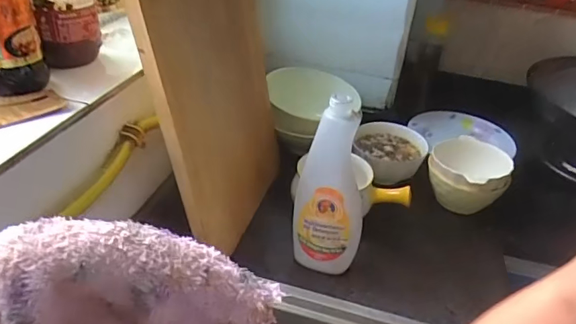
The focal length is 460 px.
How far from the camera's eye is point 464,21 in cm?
115.0

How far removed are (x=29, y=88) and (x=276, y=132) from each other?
41.9cm

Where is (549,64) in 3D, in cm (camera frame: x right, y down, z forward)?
(59.0, -22.0, 104.2)

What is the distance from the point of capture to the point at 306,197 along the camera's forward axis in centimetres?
60.7

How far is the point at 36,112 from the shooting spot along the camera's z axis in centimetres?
47.3

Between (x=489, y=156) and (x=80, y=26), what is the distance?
2.189 ft

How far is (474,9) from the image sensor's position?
113.3 cm

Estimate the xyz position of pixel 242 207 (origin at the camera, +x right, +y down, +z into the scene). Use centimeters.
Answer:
(-7.1, 7.0, 71.8)

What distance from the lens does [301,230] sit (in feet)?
2.087

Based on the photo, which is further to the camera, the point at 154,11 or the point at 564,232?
the point at 564,232

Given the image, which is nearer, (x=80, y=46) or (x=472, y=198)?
(x=80, y=46)

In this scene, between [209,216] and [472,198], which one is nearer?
[209,216]

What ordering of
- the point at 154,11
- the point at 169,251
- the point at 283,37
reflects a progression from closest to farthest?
the point at 169,251
the point at 154,11
the point at 283,37

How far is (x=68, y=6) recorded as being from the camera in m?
0.529

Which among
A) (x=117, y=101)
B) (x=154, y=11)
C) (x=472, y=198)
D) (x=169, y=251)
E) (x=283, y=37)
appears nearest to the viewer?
(x=169, y=251)

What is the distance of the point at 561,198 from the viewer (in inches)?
32.36

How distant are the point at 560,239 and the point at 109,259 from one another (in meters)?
0.799

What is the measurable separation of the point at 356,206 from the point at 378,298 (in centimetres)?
13.7

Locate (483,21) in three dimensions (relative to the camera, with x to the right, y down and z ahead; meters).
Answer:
(0.487, -0.350, 1.148)

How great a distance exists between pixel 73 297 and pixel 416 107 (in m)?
1.011

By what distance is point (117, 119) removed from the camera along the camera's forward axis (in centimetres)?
57.0

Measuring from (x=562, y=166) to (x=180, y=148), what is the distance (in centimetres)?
79.8

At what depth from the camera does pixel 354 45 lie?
126.8 centimetres
